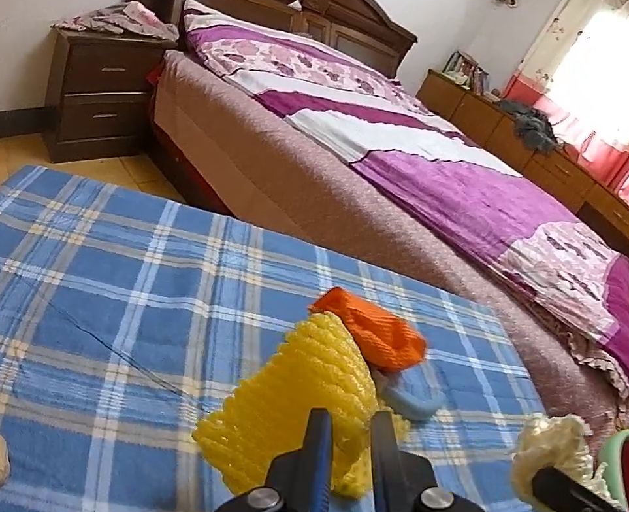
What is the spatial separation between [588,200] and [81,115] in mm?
3142

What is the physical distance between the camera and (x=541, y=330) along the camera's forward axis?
0.70m

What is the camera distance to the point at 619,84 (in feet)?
7.74

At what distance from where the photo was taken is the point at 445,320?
1.306 ft

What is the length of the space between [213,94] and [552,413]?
1300 millimetres

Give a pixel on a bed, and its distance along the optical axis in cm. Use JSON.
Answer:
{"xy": [426, 173], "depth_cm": 98.9}

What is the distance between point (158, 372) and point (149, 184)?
4.569 ft

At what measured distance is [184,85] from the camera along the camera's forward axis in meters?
1.31

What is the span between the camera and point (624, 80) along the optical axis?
91.27 inches

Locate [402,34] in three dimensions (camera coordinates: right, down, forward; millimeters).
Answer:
(588, -1662, 2602)

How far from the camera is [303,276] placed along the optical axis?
0.36 meters

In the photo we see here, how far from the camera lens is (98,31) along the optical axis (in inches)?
46.52

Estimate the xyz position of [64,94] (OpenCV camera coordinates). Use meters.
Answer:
(-0.934, -0.633, 1.200)

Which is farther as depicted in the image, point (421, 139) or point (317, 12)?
point (317, 12)

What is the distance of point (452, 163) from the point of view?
144.4 centimetres

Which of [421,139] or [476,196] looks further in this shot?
[421,139]

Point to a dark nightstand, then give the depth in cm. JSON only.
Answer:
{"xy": [100, 95], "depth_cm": 130.5}

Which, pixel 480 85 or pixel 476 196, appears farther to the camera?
pixel 480 85

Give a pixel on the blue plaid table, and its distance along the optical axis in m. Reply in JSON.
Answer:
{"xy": [34, 304], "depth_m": 0.217}

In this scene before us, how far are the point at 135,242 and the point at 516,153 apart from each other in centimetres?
313.8

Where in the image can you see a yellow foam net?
[289, 403]
